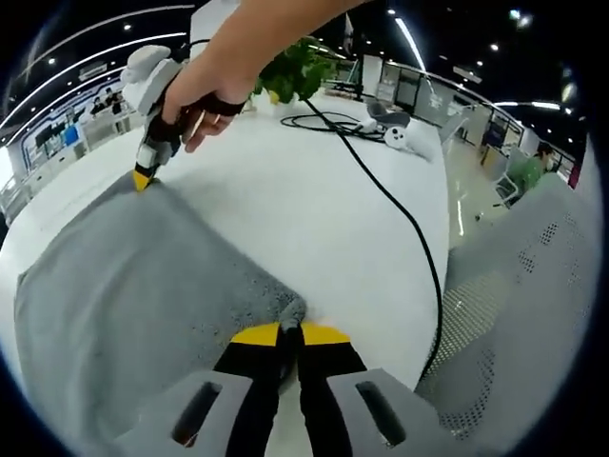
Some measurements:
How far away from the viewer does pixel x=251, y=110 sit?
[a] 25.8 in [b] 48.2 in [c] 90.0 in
[a] 25.8 in
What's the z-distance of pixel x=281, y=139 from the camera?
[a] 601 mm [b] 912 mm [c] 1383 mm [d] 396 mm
[d] 396 mm
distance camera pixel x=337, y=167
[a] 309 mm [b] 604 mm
[a] 309 mm
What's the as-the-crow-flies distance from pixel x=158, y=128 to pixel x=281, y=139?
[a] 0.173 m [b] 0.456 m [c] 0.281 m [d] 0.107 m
[c] 0.281 m
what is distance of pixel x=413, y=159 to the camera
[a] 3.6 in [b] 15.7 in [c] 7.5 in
[b] 15.7 in
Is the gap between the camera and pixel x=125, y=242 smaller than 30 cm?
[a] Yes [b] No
[a] Yes
